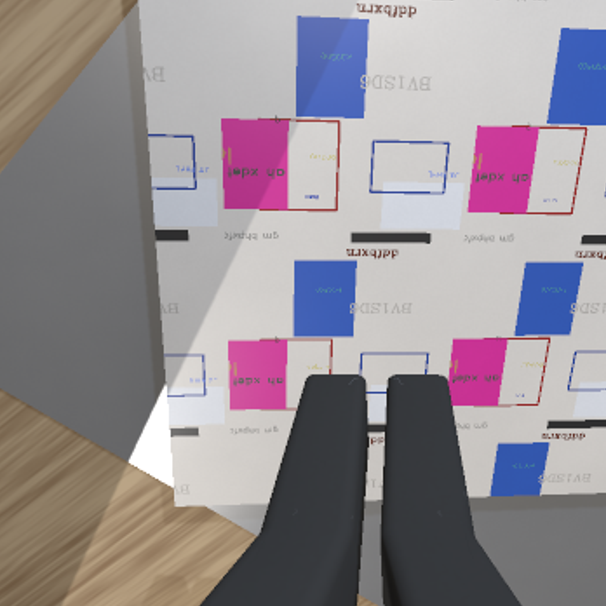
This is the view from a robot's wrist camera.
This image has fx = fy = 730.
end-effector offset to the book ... right by 1.3 cm; up by 1.0 cm; forward by 9.8 cm
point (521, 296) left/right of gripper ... right
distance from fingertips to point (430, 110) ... 9.8 cm
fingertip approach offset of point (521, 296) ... 9.6 cm
